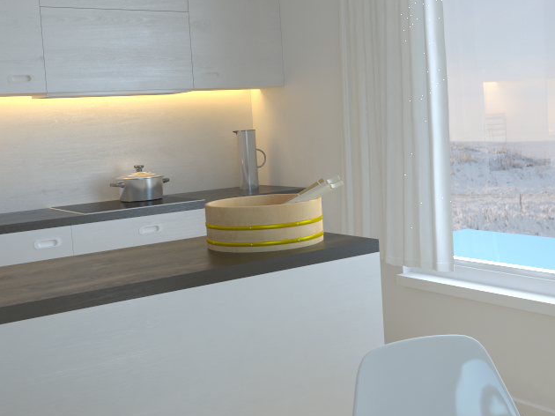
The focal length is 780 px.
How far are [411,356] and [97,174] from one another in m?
3.21

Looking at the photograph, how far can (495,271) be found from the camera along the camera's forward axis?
349cm

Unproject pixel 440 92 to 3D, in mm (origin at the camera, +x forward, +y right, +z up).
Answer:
(3492, 738, 521)

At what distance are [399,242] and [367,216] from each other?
276 millimetres

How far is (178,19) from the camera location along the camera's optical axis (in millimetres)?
4200

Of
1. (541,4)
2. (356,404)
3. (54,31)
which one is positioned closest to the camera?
(356,404)

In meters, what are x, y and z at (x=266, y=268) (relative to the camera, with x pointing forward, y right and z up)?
(2.22, -0.03, -0.17)

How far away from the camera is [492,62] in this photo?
3.39 meters

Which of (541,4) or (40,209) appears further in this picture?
(40,209)

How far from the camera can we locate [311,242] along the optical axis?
7.92 ft

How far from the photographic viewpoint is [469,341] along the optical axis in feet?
5.02

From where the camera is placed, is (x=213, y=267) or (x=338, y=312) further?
(x=338, y=312)

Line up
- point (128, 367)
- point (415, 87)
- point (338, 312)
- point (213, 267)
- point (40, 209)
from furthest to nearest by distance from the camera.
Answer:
point (40, 209)
point (415, 87)
point (338, 312)
point (213, 267)
point (128, 367)

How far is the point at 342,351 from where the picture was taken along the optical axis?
2383 mm

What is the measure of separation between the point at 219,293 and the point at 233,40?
2.55 meters

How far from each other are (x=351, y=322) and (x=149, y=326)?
2.19 ft

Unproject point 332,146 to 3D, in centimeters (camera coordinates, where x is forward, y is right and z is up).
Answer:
(427, 30, 34)

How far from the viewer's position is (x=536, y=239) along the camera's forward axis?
130 inches

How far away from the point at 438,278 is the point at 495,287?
0.35m

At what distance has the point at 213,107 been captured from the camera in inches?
189

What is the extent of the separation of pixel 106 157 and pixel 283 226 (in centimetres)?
233

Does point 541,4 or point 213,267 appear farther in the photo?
point 541,4

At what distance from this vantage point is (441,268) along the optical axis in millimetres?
3536
